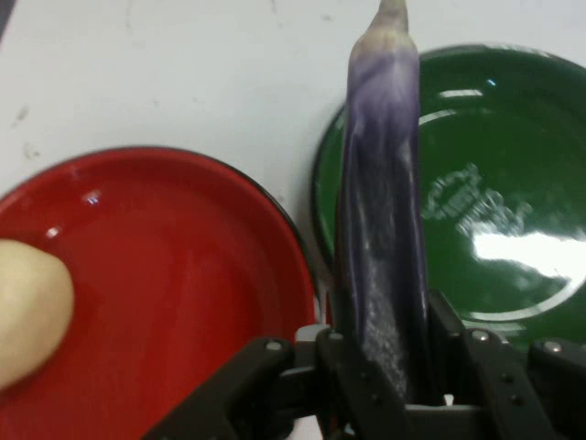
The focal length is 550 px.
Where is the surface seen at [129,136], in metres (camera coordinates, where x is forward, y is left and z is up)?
(0.408, 0.120, 0.061)

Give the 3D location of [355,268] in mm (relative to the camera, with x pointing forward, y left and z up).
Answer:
(168, -19, -15)

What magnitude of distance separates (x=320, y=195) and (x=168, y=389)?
15.0 centimetres

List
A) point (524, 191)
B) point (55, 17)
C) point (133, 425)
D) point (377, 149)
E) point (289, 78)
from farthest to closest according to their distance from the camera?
point (55, 17)
point (289, 78)
point (524, 191)
point (133, 425)
point (377, 149)

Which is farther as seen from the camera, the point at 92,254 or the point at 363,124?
the point at 92,254

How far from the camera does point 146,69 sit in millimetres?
431

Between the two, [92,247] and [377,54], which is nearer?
[377,54]

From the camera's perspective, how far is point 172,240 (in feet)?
1.22

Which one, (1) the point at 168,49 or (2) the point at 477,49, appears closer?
(2) the point at 477,49

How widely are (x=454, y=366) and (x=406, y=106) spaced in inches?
3.29

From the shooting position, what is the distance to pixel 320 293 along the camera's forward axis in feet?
1.11

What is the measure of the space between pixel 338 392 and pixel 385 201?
7.7cm

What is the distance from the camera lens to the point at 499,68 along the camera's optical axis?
38.4cm

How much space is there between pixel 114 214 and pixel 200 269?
0.07 metres

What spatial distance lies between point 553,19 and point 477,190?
0.522 ft

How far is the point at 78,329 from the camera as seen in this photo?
0.35m

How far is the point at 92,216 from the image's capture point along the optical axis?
1.247 ft

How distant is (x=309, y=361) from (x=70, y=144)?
1.091ft

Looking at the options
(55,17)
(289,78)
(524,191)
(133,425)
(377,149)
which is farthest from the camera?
(55,17)

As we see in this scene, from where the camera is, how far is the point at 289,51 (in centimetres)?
42.8

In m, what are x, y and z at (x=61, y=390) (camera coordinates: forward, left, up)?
(0.341, 0.141, -0.105)

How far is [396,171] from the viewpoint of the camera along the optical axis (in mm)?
176

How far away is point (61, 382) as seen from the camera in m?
0.34
